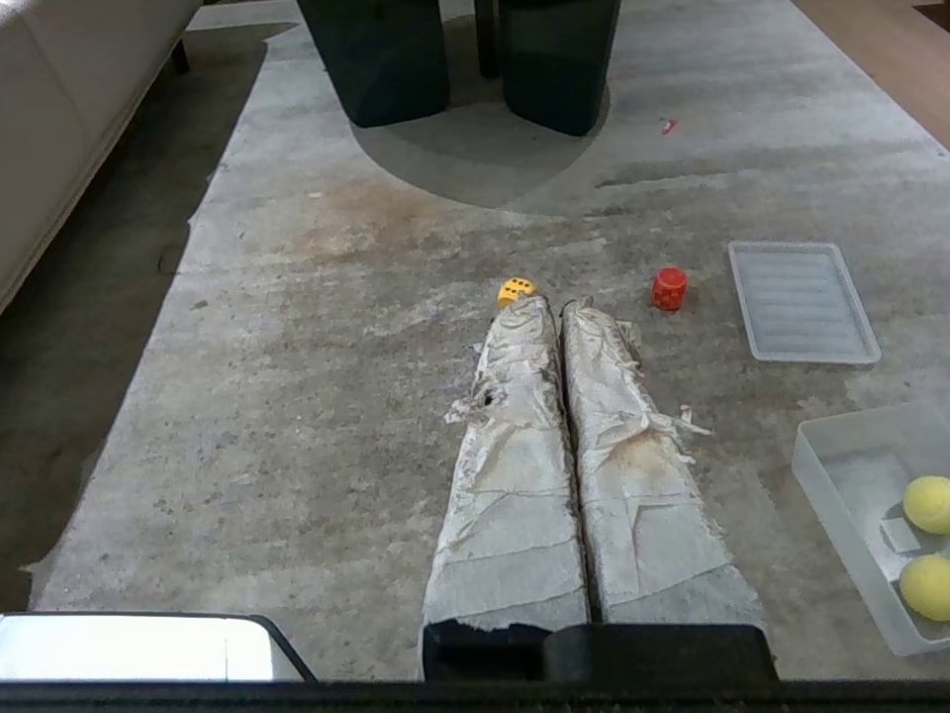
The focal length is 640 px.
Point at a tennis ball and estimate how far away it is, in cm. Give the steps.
Position in the image: (936, 501)
Edge pixels: (936, 475), (936, 534)
Span in pixels = 534 − 475 = 59 px
True span ≈ 6.6 cm
Distance = focal length × true span / span in pixels = 640 × 6.6 / 59 = 71.6 cm
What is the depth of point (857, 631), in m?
0.679
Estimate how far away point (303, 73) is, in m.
1.692
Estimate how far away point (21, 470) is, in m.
0.885
